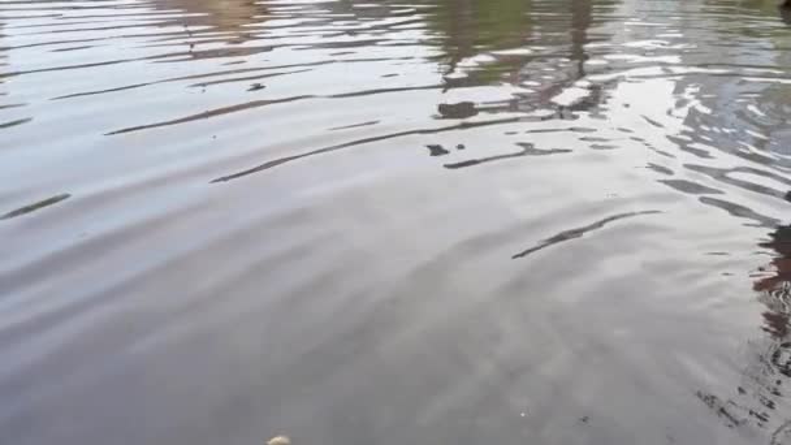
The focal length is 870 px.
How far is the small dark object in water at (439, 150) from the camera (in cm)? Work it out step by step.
Edge pixels: (425, 146), (449, 152)
Real size ≈ 19.3 cm
Apparent size = √((449 − 425)² + (152 − 146)²) = 25 px
Distance = focal length × real size ÷ apparent size = 870 × 19.3 ÷ 25 = 671.6 cm
